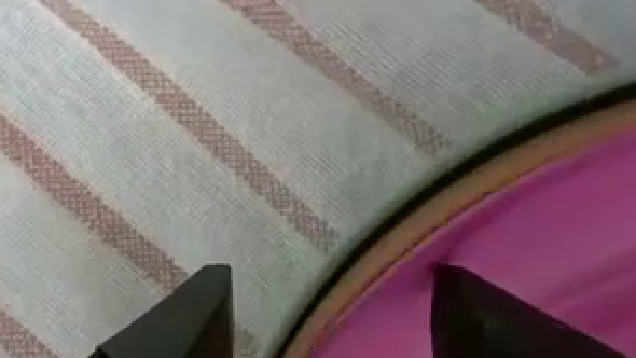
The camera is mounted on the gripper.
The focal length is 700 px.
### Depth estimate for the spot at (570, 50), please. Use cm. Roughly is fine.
about 14 cm

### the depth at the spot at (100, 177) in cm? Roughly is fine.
about 15 cm

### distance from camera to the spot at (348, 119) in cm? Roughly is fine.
about 14 cm

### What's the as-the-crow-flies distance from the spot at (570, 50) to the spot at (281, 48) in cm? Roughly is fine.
about 6 cm

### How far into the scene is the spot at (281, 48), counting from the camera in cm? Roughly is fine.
about 14 cm

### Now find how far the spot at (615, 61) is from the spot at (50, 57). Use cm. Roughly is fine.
about 11 cm

